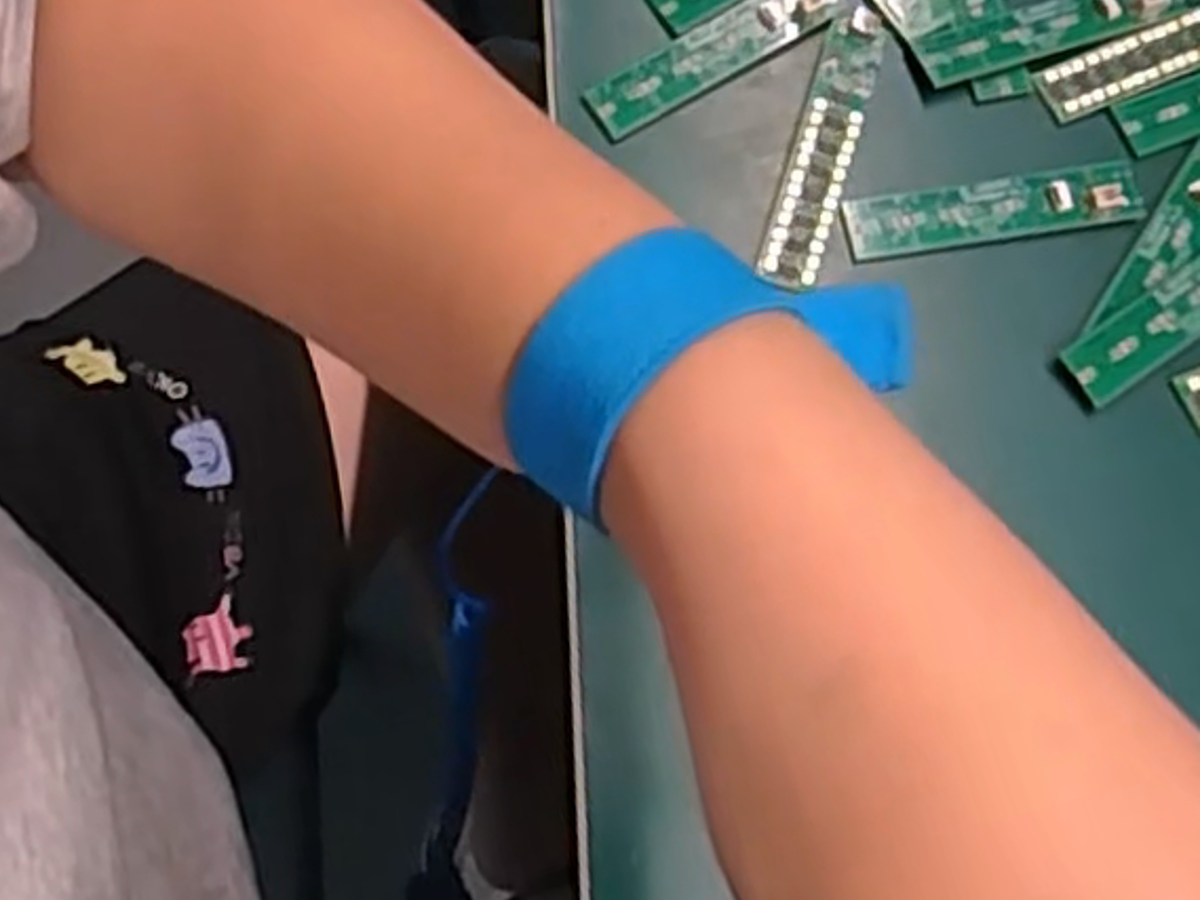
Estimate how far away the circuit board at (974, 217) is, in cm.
38.2
